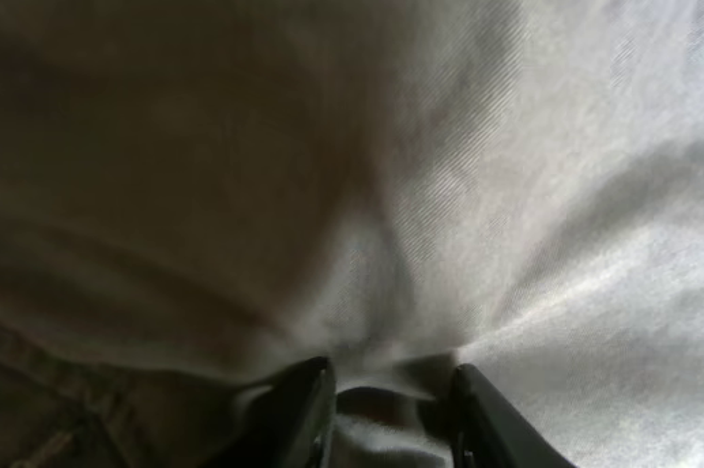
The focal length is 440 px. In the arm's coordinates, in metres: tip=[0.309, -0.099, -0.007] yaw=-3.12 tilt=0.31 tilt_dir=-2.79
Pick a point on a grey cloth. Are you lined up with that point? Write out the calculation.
Grey cloth: pixel (384, 173)
Spot straight below the gripper: (388, 375)
Gap right in the picture ~ 0.000 m
Gap up in the picture ~ 0.045 m
Picture right, in the arm's axes = (cos(yaw), sin(yaw)) = (cos(-3.12), sin(-3.12)) = (-1.000, -0.022)
Picture up, in the arm's axes = (-sin(yaw), cos(yaw)) = (0.022, -1.000)
Move = gap right * picture right + gap up * picture up = 0.000 * (-1.000, -0.022) + 0.045 * (0.022, -1.000) = (0.001, -0.045) m
Goal = tip + move = (0.309, -0.099) + (0.001, -0.045) = (0.310, -0.144) m
Distance to move = sqrt(0.001**2 + (-0.045)**2) = 0.045 m
Lined up (within 0.02 m)? 0.045 >= 0.02, so no
